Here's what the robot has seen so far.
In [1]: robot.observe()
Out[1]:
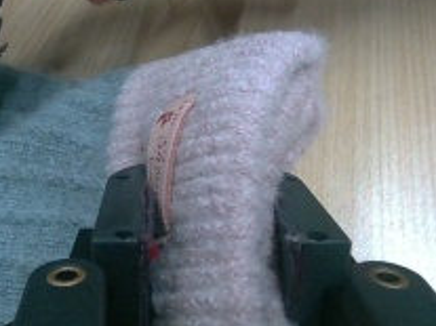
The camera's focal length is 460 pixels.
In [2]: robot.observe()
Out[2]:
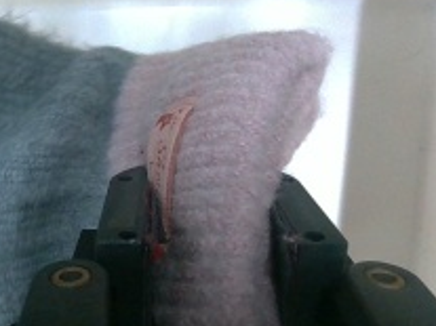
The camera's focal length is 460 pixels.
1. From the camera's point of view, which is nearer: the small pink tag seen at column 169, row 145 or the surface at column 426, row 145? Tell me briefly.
The small pink tag seen at column 169, row 145, I think.
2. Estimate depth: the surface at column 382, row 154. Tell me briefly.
19.1 centimetres from the camera.
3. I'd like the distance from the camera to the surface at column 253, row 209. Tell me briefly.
Around 8.6 centimetres.
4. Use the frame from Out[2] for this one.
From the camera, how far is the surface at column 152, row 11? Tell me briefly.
About 21.9 centimetres.
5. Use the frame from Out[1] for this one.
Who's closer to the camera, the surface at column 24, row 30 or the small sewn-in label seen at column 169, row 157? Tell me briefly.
The small sewn-in label seen at column 169, row 157, by the look of it.
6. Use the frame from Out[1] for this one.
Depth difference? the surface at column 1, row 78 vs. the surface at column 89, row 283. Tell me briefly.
The gap is 8.9 centimetres.
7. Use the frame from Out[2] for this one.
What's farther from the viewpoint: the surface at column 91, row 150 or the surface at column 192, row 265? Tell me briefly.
My answer is the surface at column 91, row 150.
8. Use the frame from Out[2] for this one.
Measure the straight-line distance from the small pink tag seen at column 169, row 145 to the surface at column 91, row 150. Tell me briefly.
My estimate is 3.6 centimetres.
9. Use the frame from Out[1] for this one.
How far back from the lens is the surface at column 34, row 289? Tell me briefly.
It's 6.5 centimetres away.
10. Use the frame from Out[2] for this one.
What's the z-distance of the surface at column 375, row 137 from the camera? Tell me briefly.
Its depth is about 19.2 centimetres.
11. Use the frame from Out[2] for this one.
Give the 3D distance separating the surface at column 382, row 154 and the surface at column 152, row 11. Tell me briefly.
Roughly 12.1 centimetres in a straight line.
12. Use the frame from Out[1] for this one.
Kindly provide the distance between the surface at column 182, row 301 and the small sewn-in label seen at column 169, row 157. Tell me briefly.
Approximately 3.0 centimetres.
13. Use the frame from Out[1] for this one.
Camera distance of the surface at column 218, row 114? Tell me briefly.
Maybe 9.5 centimetres.
